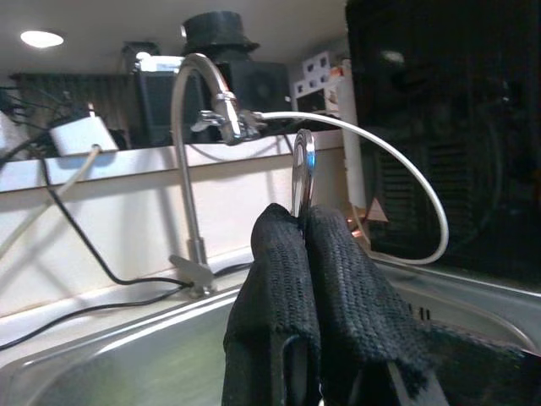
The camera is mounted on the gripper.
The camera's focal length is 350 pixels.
**Question:** How far is the surface at <143, 369> from where the picture was taken? Answer in a sentence.
**Answer:** Along the camera's viewing axis, the surface at <143, 369> is 438 millimeters out.

**Question:** How much farther off is the surface at <288, 77> than the surface at <65, 322>? Answer in a sentence.
**Answer:** How much farther the surface at <288, 77> is than the surface at <65, 322> from the camera: 255 millimeters.

**Question:** How much further away from here is the surface at <81, 338> than the surface at <290, 267>? Answer in a sentence.
**Answer:** The range offset of the surface at <81, 338> beyond the surface at <290, 267> is 366 millimeters.

**Question:** Determine the distance from the surface at <81, 338> to the surface at <195, 270>. Answer in a sentence.
**Answer:** The distance from the surface at <81, 338> to the surface at <195, 270> is 165 millimeters.

**Question:** Find the distance between the surface at <44, 290> and the camera. Answer in a sentence.
**Answer:** From the viewpoint of this photo, the surface at <44, 290> is 474 millimeters away.

